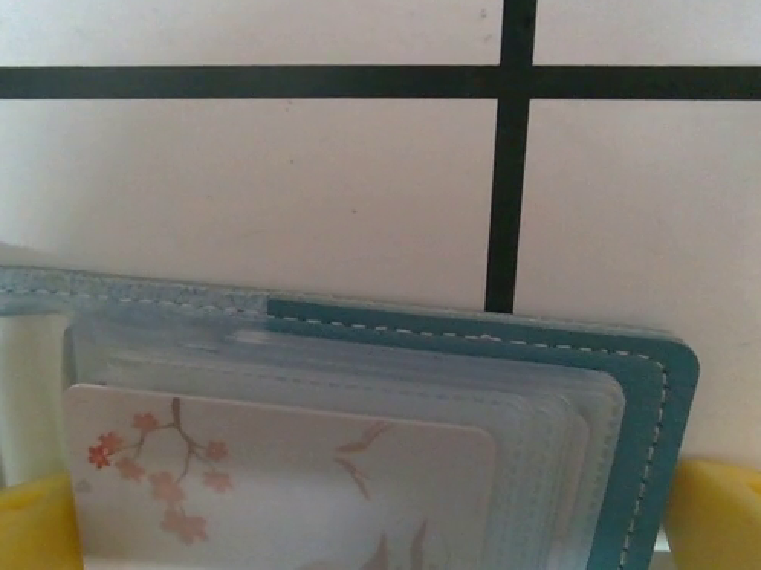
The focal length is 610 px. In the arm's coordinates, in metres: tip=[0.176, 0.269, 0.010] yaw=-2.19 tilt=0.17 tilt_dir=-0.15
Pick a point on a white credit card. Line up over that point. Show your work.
White credit card: at (284, 517)
Where the gripper would land: (388, 499)
Offset right in the image ~ -0.013 m
Offset up in the image ~ 0.007 m (as if seen from straight overhead; perspective puts the point's pixel below the landing spot)
Image right, in the arm's axes = (cos(yaw), sin(yaw)) = (cos(-2.19), sin(-2.19)) = (-0.580, -0.814)
Image up, in the arm's axes = (-sin(yaw), cos(yaw)) = (0.814, -0.580)
Move = offset right * image right + offset up * image up = -0.013 * (-0.580, -0.814) + 0.007 * (0.814, -0.580) = (0.013, 0.007) m
Target = tip + move = (0.176, 0.269) + (0.013, 0.007) = (0.189, 0.276) m
Distance to move = sqrt(0.013**2 + 0.007**2) = 0.015 m
Lined up before moving (within 0.02 m)? 0.015 < 0.02, so yes
